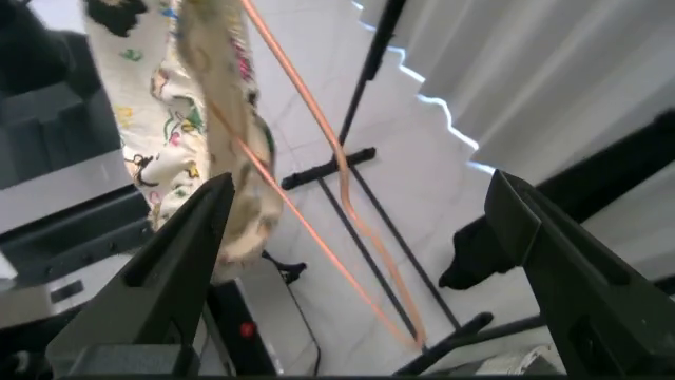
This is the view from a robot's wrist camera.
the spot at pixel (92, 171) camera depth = 0.4 m.
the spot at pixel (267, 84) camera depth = 1.5 m.
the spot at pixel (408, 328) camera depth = 1.1 m.
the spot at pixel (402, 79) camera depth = 1.6 m.
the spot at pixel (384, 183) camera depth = 1.3 m.
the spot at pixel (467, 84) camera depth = 1.4 m.
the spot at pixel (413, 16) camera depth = 1.5 m.
